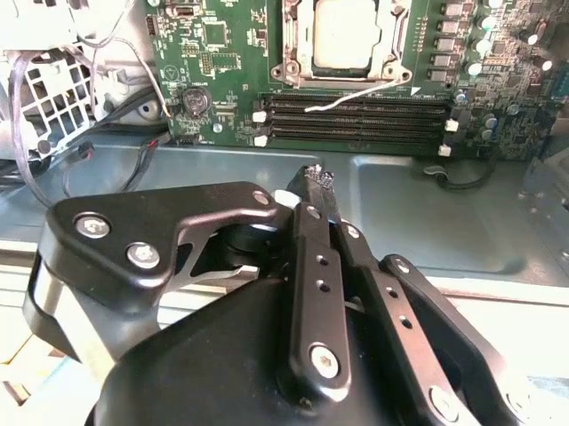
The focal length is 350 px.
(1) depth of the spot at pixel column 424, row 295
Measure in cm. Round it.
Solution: Around 10 centimetres
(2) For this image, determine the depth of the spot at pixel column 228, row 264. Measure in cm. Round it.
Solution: Around 11 centimetres
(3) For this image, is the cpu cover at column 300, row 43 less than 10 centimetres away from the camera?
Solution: No
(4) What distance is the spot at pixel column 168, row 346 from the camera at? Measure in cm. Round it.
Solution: Around 6 centimetres
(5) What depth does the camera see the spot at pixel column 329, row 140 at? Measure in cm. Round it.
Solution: Around 29 centimetres
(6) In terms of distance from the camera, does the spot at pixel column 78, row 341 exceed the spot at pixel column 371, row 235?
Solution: No
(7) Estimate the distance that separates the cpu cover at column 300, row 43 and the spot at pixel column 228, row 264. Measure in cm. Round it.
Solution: Around 19 centimetres
